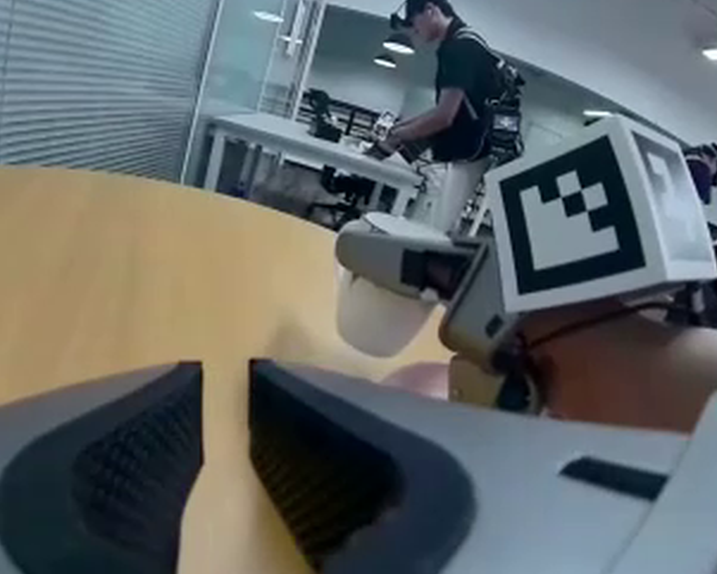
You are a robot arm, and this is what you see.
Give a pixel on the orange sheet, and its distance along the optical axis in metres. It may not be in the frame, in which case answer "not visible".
not visible

Point to the white cup. It may not be in the frame, in which case answer "not visible".
(x=375, y=317)

